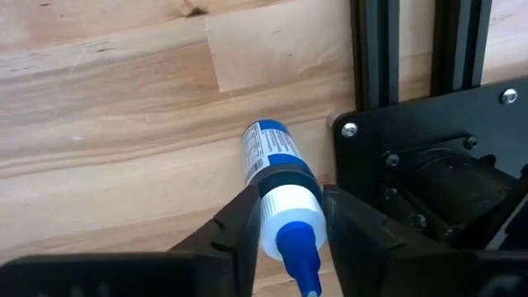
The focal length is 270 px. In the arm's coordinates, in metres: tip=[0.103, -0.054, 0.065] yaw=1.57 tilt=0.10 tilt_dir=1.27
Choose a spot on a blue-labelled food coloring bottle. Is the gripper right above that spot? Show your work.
Blue-labelled food coloring bottle: at (276, 178)
Where the gripper would land: (291, 194)
Error right in the image ≈ -0.006 m
Error up in the image ≈ 0.007 m
Image right, in the arm's axes = (cos(yaw), sin(yaw)) = (cos(1.57), sin(1.57)) = (0.001, 1.000)
Image up, in the arm's axes = (-sin(yaw), cos(yaw)) = (-1.000, 0.001)
Move = error right × image right + error up × image up = -0.006 × (0.001, 1.000) + 0.007 × (-1.000, 0.001) = (-0.007, -0.006) m
Goal = tip + move = (0.103, -0.054) + (-0.007, -0.006) = (0.096, -0.060) m
Distance to move = √((-0.007)² + (-0.006)²) = 0.009 m
Lined up (within 0.02 m)? 0.009 < 0.02, so yes
